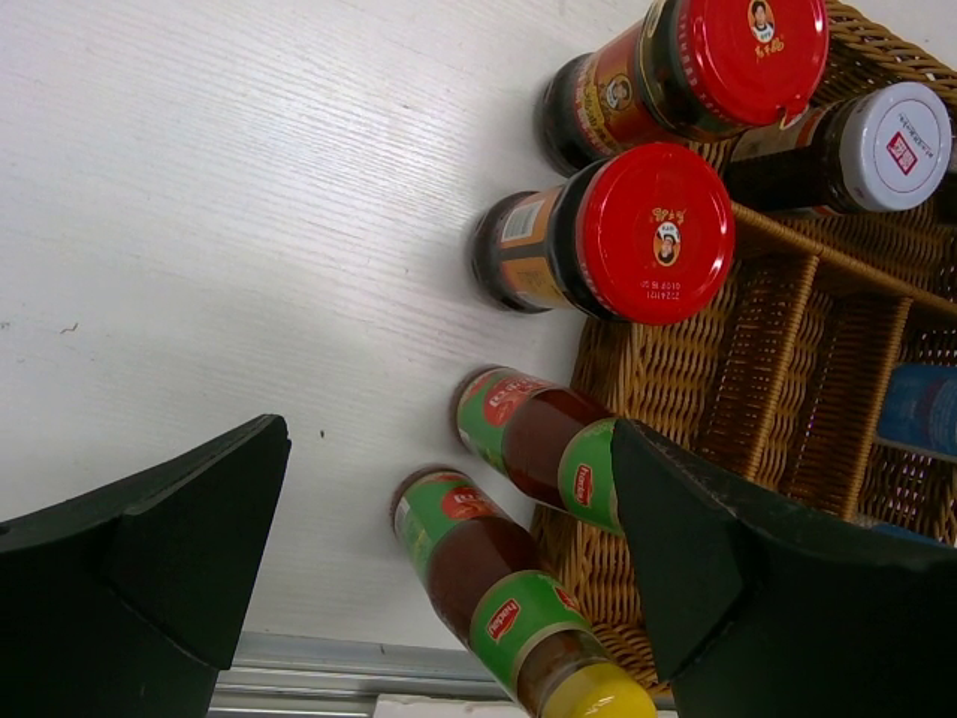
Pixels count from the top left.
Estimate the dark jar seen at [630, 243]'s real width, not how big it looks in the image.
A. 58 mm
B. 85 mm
A
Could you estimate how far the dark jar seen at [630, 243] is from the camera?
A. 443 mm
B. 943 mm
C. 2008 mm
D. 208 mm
D
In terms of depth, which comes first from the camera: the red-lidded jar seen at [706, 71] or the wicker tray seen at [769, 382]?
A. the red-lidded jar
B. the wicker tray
A
